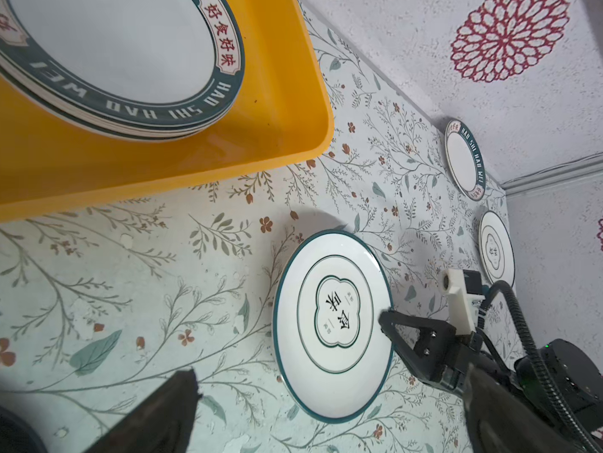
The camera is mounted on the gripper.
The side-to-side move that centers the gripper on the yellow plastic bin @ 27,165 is 20.8 cm to the left.
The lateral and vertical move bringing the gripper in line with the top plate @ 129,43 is 14.9 cm to the left and 10.6 cm up.
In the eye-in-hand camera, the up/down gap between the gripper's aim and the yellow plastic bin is 3.4 cm up.
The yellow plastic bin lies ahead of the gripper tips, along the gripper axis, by 13.5 cm.
